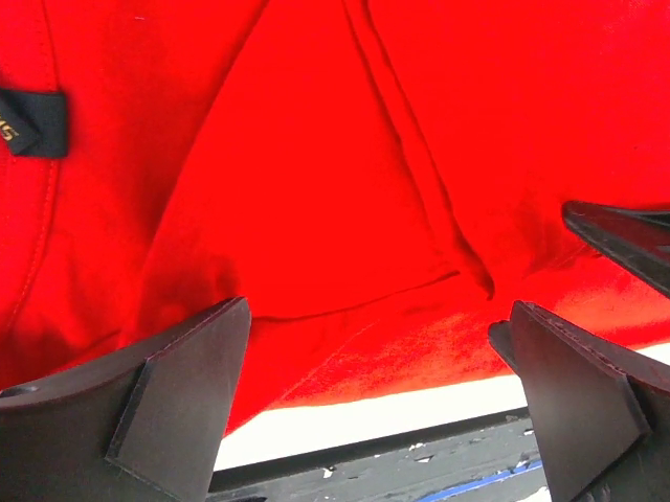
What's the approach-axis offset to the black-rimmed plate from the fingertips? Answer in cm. not in the image
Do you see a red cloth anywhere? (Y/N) Y
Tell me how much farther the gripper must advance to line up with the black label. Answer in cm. 1.4 cm
